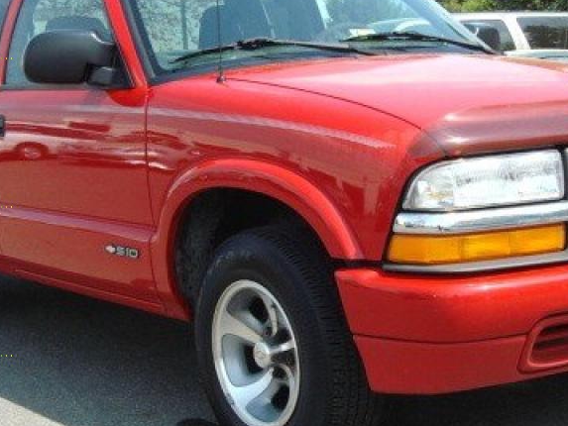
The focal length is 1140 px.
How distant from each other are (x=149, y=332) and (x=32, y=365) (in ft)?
2.37

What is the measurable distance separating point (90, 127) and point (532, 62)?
67.3 inches

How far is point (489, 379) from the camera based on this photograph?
3268mm

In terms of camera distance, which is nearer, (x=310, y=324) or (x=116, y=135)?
(x=310, y=324)

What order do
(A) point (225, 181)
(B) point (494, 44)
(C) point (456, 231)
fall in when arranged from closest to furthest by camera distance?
1. (C) point (456, 231)
2. (A) point (225, 181)
3. (B) point (494, 44)

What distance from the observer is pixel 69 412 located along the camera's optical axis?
15.0 feet

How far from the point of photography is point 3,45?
17.3 ft

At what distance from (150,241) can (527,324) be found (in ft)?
5.12

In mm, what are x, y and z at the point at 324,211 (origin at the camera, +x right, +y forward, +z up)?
(120, 3368, 4)

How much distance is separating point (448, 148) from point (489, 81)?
0.66 metres

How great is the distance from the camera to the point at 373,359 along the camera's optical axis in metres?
3.29

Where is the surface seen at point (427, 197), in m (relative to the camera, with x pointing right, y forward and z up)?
(0.40, 3.19, 0.04)

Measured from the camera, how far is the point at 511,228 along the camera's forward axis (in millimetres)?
3208

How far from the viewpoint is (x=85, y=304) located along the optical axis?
6623 millimetres

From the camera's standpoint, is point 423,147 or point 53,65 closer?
point 423,147

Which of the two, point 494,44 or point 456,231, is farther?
point 494,44

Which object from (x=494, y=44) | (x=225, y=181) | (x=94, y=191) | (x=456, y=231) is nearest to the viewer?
(x=456, y=231)

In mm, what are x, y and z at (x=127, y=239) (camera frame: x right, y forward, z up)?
(-589, 4295, -99)

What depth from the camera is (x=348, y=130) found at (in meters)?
3.37

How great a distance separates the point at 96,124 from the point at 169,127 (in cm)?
48

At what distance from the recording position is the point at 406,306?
3.18 meters

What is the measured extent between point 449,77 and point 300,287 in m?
0.90

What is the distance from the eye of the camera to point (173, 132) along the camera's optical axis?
4008mm
